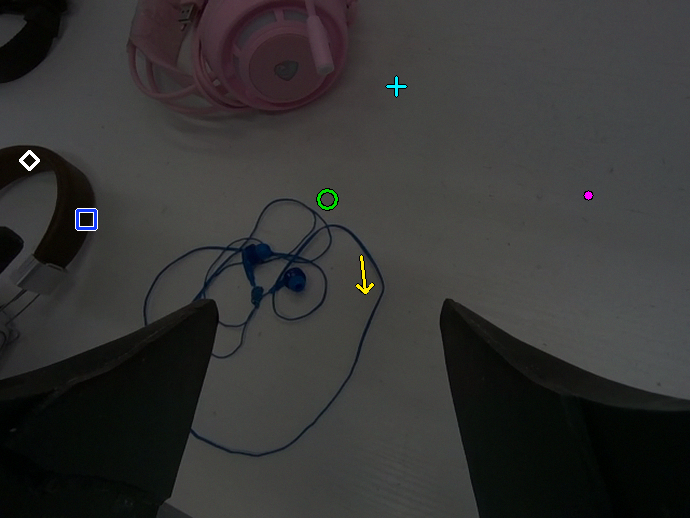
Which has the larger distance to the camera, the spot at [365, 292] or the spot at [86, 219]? the spot at [86, 219]
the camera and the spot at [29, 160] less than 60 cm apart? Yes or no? yes
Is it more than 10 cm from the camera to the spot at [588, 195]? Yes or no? yes
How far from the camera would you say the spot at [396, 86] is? 33.3 cm
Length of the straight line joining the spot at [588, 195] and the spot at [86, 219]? 40.3 cm
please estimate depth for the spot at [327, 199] 32.5 cm
